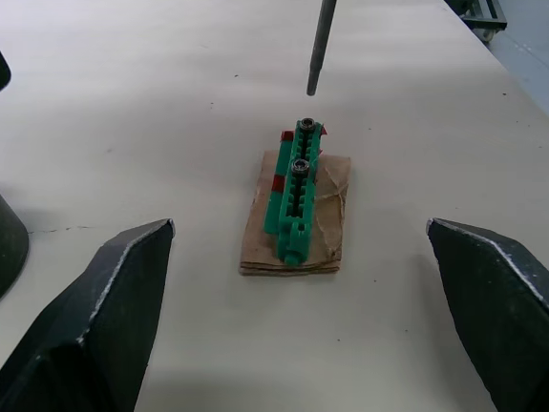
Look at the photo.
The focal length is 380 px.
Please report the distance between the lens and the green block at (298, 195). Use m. About 0.104 m.
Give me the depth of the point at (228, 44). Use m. About 0.191 m.
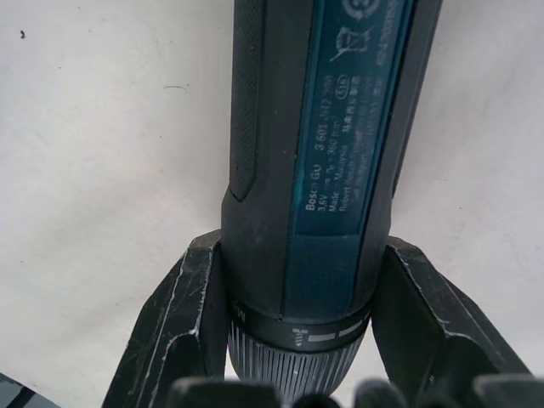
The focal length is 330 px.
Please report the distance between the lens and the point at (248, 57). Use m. About 0.058 m.
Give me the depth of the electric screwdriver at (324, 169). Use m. About 0.058 m.
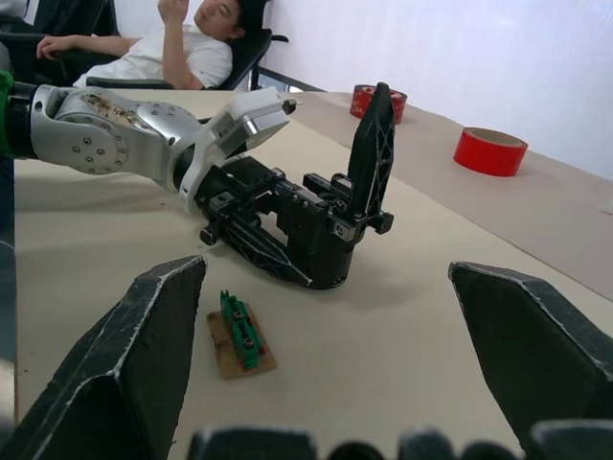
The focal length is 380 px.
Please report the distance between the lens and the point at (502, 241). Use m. About 0.379 m.
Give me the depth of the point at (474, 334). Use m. About 0.093 m.
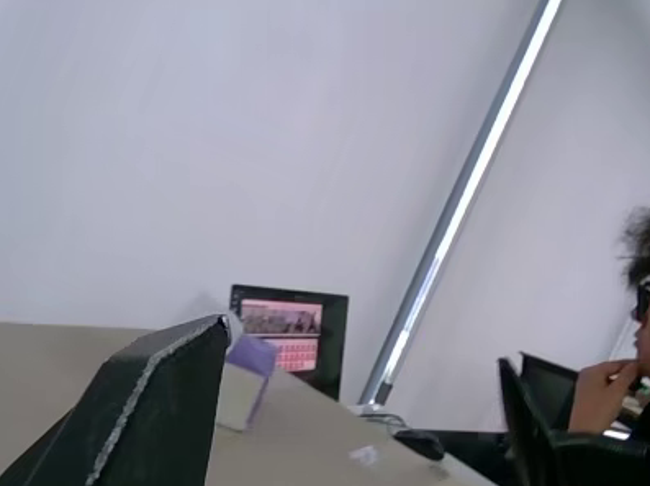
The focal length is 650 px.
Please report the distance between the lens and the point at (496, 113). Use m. About 1.376 m.
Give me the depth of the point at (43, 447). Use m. About 0.067 m.
